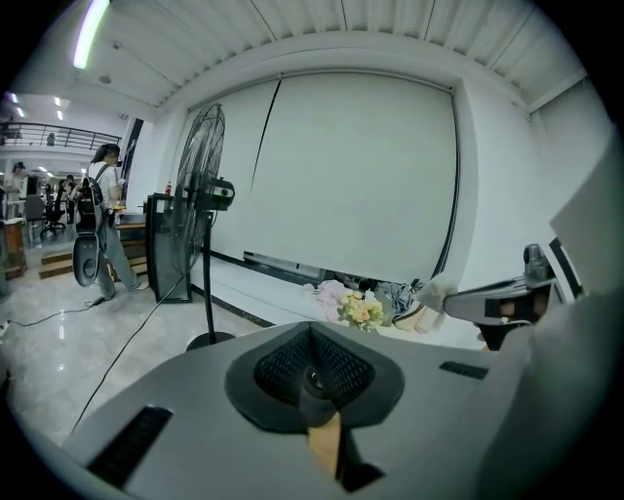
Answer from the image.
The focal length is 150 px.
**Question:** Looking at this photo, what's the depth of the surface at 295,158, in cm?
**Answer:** 114.4 centimeters

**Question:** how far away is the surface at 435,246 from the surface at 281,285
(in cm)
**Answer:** 139.1 centimeters

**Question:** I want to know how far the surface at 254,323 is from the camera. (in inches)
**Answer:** 50.8 inches

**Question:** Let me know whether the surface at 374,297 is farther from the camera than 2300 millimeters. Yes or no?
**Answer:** no

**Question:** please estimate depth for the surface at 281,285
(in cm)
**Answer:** 136.7 centimeters

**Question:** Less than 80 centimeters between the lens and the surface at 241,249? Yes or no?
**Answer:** no

